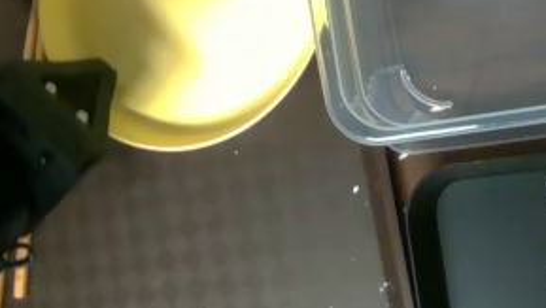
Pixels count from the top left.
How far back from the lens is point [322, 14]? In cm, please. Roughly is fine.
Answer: About 23 centimeters.
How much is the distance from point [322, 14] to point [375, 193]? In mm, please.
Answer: About 124 millimeters.
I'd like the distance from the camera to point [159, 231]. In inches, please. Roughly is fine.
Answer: About 15 inches.
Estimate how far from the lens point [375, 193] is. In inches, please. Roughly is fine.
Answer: About 13 inches.
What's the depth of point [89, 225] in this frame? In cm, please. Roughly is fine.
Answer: About 39 centimeters.
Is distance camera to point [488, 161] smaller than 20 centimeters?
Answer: No.
